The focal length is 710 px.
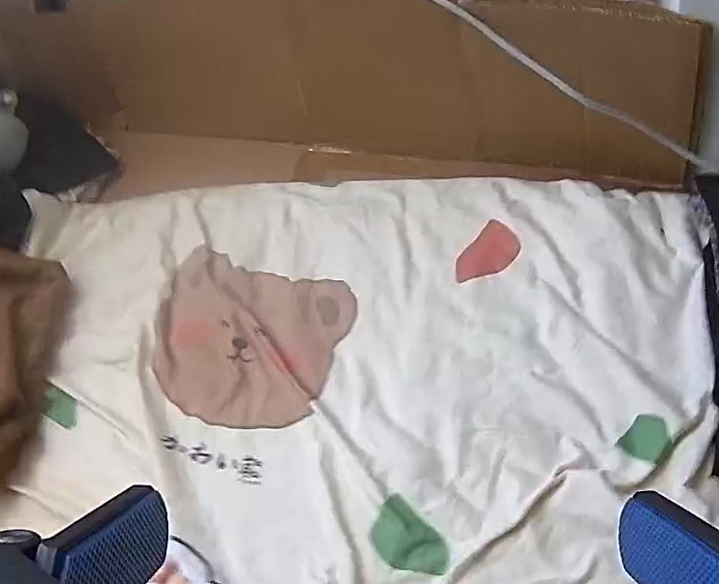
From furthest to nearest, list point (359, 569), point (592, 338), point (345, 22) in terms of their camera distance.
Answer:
point (345, 22)
point (592, 338)
point (359, 569)

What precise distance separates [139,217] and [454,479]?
0.486 meters

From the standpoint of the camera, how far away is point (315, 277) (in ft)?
2.333

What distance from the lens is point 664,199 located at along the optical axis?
0.676 meters

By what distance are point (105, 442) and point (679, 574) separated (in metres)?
0.620

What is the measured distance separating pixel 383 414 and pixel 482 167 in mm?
318

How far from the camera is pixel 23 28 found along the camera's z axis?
32.91 inches

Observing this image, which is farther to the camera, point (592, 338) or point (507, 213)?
point (507, 213)

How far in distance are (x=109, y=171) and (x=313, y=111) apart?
29.2cm

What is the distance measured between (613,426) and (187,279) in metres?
0.449

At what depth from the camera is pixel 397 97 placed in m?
0.759

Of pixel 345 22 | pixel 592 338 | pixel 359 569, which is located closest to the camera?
pixel 359 569

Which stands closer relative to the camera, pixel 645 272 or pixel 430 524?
pixel 430 524

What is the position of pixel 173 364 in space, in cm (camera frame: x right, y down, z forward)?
(-18.1, 6.9, 67.6)

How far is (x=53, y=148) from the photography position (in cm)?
88.8

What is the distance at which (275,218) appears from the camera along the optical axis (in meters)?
0.771

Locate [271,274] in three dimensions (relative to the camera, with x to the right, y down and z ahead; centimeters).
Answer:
(-8.9, -1.8, 72.3)

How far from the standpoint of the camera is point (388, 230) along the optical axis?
73.1 cm

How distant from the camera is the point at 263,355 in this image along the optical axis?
0.663 m

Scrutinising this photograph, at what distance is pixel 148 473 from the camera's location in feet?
1.990

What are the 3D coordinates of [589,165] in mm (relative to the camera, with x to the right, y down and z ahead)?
(243, -136, 723)

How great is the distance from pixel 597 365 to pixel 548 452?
91mm

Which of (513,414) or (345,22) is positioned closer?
(513,414)
